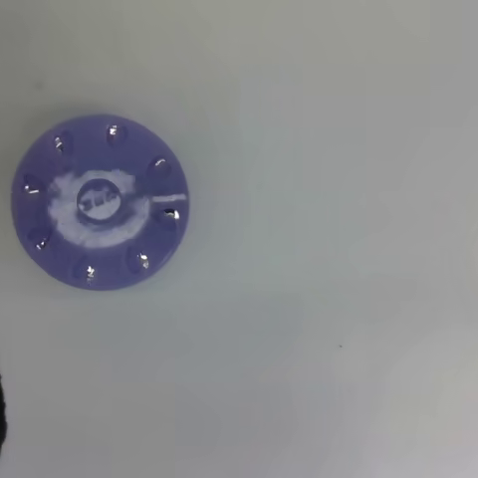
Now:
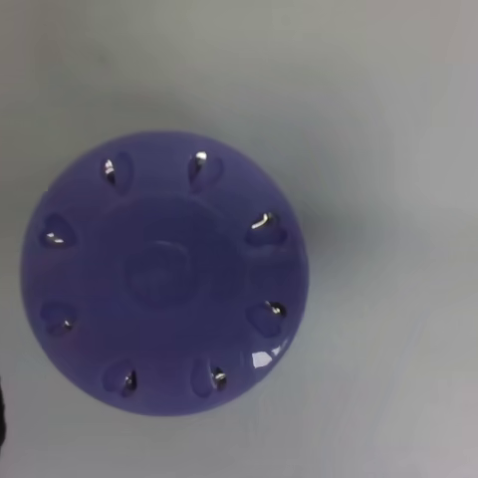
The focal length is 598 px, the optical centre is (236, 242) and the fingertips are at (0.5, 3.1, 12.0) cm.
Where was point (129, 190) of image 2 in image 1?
[73, 154]
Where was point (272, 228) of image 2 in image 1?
[162, 165]
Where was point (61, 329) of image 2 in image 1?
[41, 245]
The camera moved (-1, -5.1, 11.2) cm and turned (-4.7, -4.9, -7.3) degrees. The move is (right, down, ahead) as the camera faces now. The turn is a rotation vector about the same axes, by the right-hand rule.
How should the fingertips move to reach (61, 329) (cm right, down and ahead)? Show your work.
Same point in image 1: (41, 245)
Lens distortion: small
With the camera's turn undone = (41, 245) rotated by (4.7, 4.9, 7.3) degrees = (100, 175)
Shift in y = 175 - 329 = -154 px
Pixels from centre = 175 - 242 = -67 px
Depth = (focal length * move down - pixels from centre * move ahead) / shift = (598 * (-5.1) - (-67) * 11.2) / (-154) = (-3049.8 - (-750.4)) / (-154) = -2299.4 / (-154) = 14.9 cm
Right of the camera = (x - centre x) * depth / focal length = (61 - 236) * 14.9 / 598 = -4.4 cm
Down from the camera = (y - centre y) * depth / focal length = (329 - 242) * 14.9 / 598 = 2.2 cm
From the fingertips = (right, down, depth) - fingertips = (-4.4, 2.2, 14.9) - (0.5, 3.1, 12.0) = (-4.9, -0.9, 2.9) cm
Would the fingertips close on that exact spot? no
